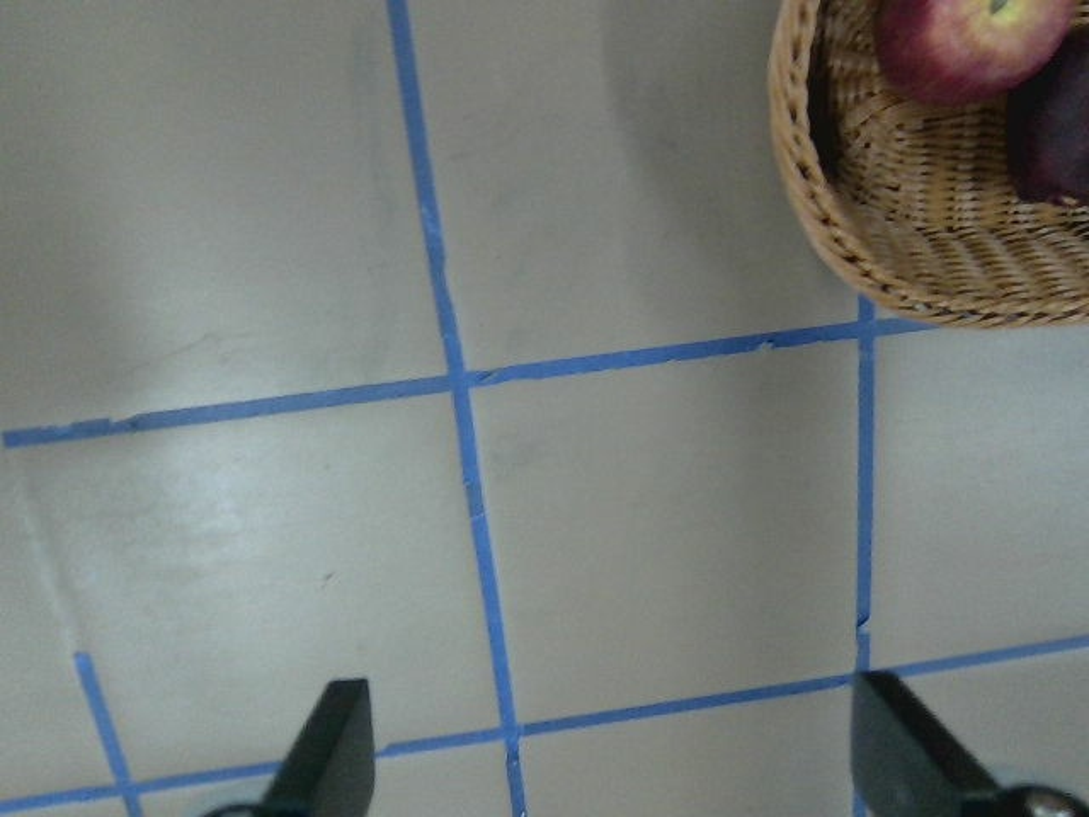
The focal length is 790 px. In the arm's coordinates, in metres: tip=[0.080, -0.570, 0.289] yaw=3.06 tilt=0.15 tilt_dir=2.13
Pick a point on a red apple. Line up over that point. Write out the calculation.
Red apple: at (972, 45)
Spot straight below the gripper: (523, 394)
Offset right in the image ≈ 0.198 m
Offset up in the image ≈ 0.166 m
Image right, in the arm's axes = (cos(yaw), sin(yaw)) = (cos(3.06), sin(3.06)) = (-0.997, 0.082)
Image up, in the arm's axes = (-sin(yaw), cos(yaw)) = (-0.082, -0.997)
Move = offset right × image right + offset up × image up = 0.198 × (-0.997, 0.082) + 0.166 × (-0.082, -0.997) = (-0.211, -0.149) m
New position = tip + move = (0.080, -0.570) + (-0.211, -0.149) = (-0.131, -0.719) m
Length of the move = √((-0.211)² + (-0.149)²) = 0.258 m
Lined up to begin with (within 0.02 m)? 0.258 ≥ 0.02, so no
